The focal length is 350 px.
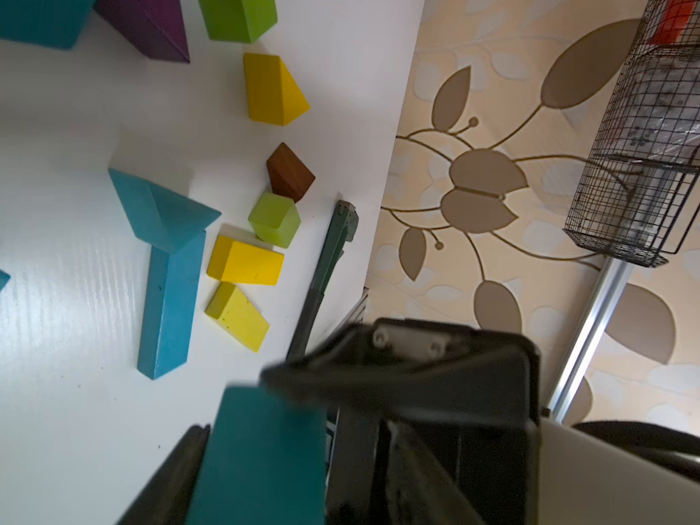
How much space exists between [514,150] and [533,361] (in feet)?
2.079

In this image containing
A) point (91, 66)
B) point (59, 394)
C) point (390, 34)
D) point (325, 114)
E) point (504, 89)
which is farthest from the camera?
point (504, 89)

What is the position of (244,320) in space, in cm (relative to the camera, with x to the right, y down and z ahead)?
(-9.2, 4.6, 28.6)

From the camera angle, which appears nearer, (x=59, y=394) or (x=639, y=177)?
(x=59, y=394)

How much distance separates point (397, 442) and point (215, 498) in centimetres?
4.5

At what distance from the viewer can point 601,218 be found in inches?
24.52

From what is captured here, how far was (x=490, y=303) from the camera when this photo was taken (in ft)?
2.471

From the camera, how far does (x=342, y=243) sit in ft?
1.533

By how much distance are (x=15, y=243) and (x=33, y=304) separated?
28 millimetres

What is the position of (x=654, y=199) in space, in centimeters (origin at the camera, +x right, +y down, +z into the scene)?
(45.0, -9.1, 58.9)

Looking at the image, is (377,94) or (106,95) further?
(377,94)

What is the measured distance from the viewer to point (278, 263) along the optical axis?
316 mm

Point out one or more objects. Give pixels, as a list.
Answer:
- matte teal wedge (262, 474)

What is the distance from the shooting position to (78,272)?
5.89 inches

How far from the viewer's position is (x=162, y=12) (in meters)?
0.125

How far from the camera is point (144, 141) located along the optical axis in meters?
0.164

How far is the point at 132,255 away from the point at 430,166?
0.635m

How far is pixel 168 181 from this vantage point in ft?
0.611
